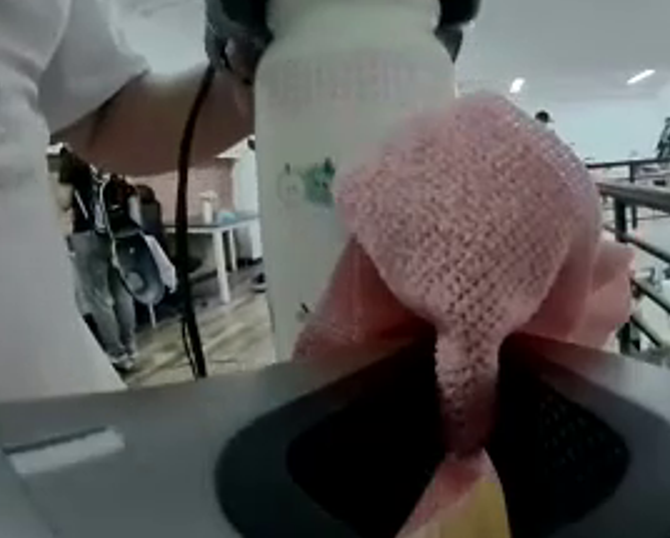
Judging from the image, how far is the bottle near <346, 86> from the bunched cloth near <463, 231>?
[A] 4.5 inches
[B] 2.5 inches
[B]
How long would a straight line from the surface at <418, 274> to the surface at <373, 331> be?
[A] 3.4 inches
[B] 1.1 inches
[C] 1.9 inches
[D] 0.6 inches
[B]
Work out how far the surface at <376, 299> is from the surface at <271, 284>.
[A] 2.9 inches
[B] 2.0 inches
[B]
